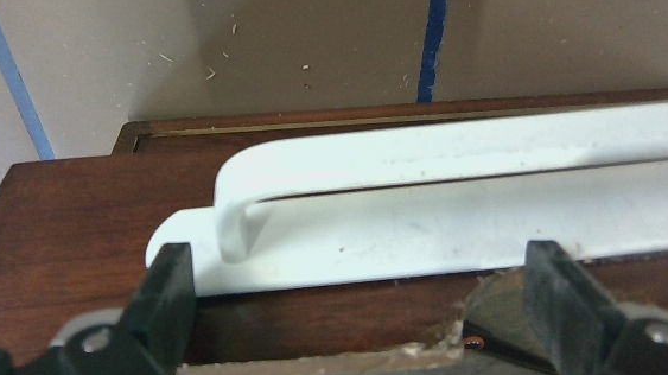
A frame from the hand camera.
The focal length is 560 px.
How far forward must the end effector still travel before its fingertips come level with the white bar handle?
The approach depth from the fingertips to the white bar handle is about 0.3 inches.
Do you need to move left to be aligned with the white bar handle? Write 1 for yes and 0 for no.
0
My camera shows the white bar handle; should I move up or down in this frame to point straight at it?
Seen from the hand camera, aiming at the white bar handle calls for a shift up.
